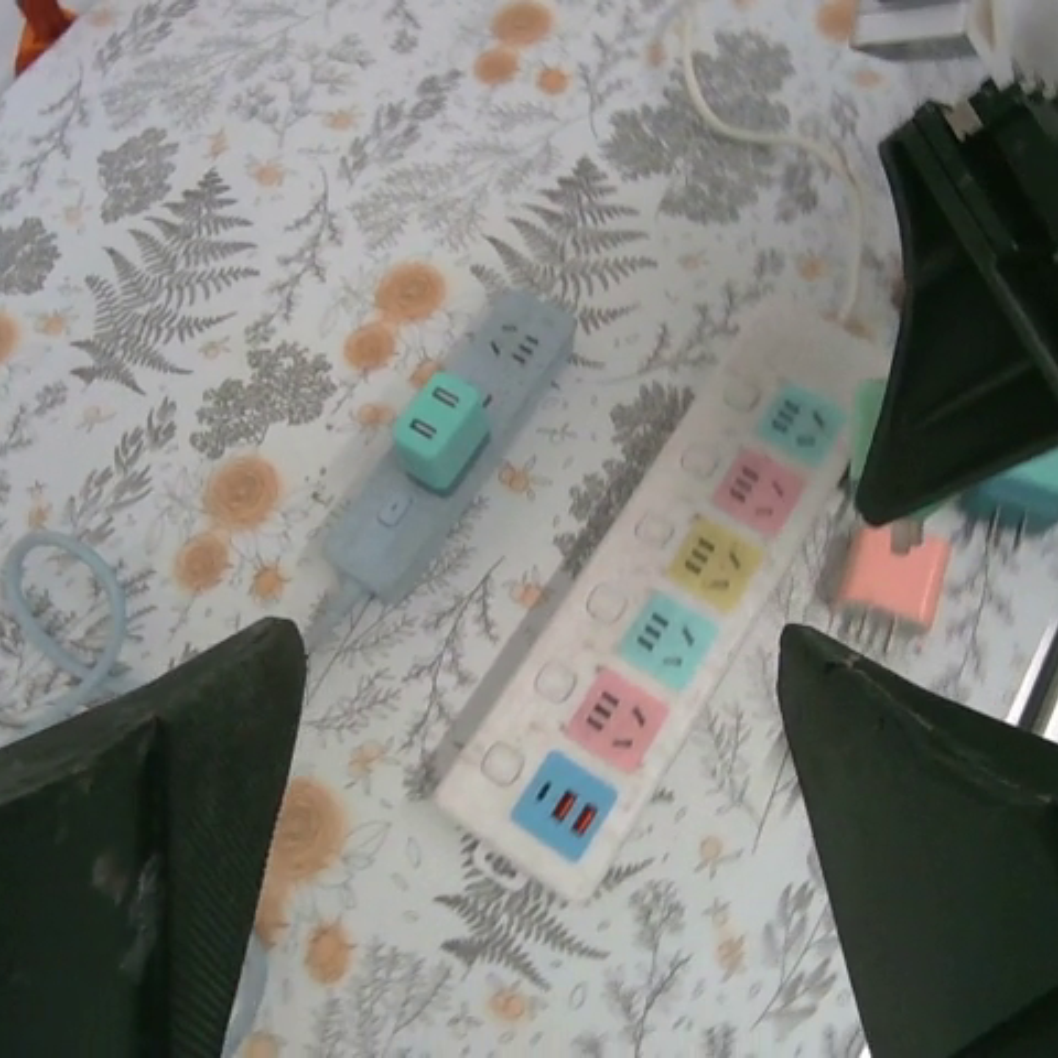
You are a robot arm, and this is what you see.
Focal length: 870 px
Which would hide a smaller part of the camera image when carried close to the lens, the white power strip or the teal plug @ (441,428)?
the teal plug

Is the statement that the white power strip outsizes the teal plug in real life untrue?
no

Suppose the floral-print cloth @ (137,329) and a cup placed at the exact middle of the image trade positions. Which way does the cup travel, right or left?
left

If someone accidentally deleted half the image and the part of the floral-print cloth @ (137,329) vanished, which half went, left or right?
left

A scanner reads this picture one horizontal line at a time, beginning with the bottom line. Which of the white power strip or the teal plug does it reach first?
the white power strip

